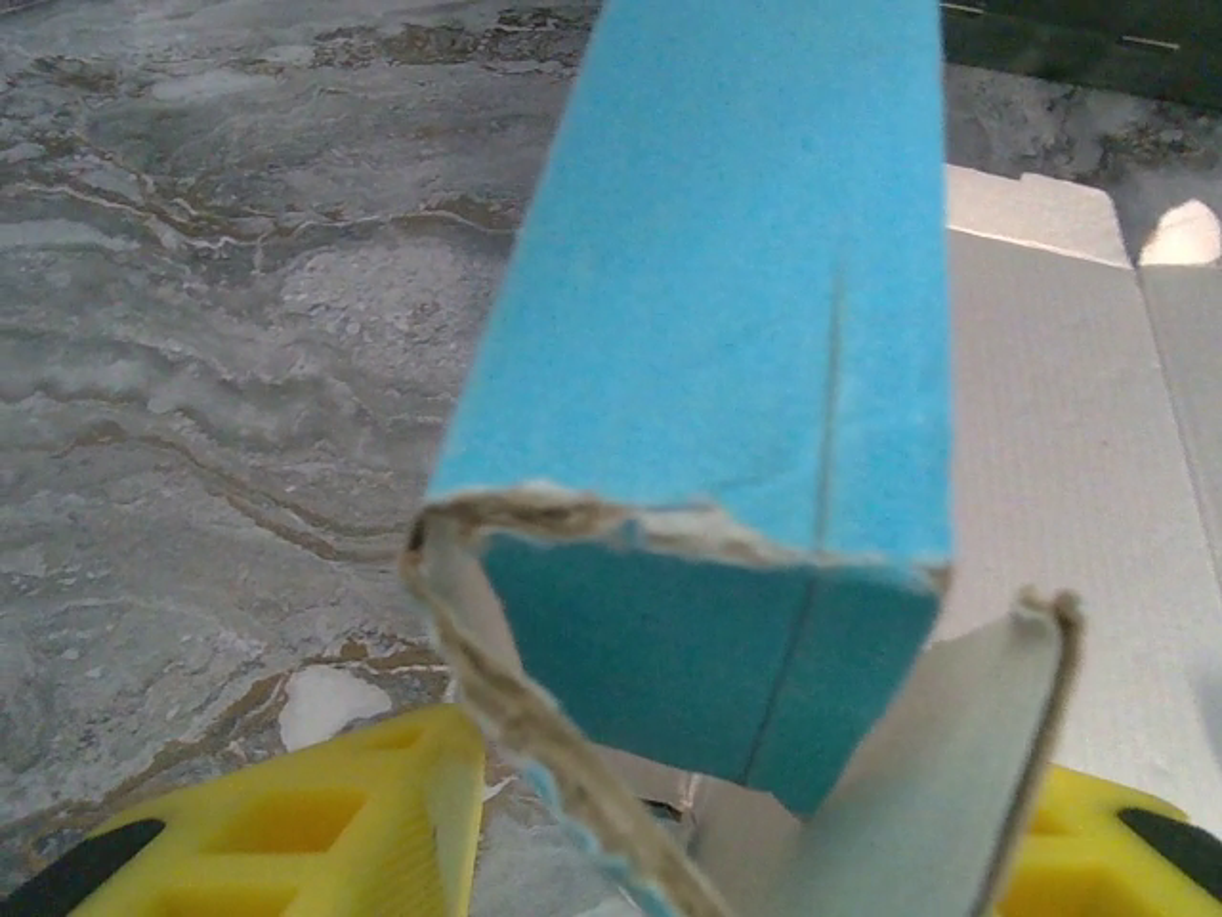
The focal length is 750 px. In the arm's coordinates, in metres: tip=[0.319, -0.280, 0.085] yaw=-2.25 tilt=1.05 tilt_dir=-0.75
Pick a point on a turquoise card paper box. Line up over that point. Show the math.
Turquoise card paper box: pixel (694, 469)
Going straight down, the gripper lands at: (630, 741)
Error right in the image ≈ -0.001 m
Error up in the image ≈ 0.007 m
Image right, in the arm's axes = (cos(yaw), sin(yaw)) = (cos(-2.25), sin(-2.25)) = (-0.628, -0.778)
Image up, in the arm's axes = (-sin(yaw), cos(yaw)) = (0.778, -0.628)
Move = error right × image right + error up × image up = -0.001 × (-0.628, -0.778) + 0.007 × (0.778, -0.628) = (0.006, -0.004) m
New position = tip + move = (0.319, -0.280) + (0.006, -0.004) = (0.325, -0.284) m
Distance to move = √(0.006² + (-0.004)²) = 0.007 m
Lined up before moving (within 0.02 m)? 0.007 < 0.02, so yes
